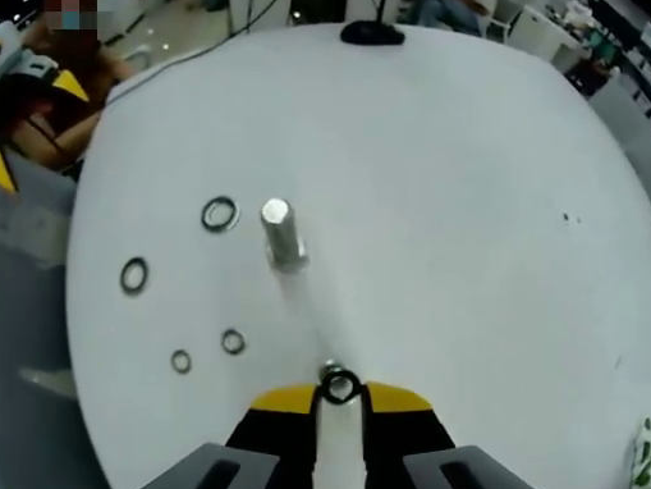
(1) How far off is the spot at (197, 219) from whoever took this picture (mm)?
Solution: 223 mm
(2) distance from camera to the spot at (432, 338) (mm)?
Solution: 190 mm
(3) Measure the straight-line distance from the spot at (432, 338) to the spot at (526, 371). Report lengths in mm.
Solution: 108 mm
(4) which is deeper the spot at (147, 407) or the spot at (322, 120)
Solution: the spot at (322, 120)
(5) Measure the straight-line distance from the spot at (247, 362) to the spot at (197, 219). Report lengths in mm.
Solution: 130 mm
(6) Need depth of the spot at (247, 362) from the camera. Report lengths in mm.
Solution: 179 mm
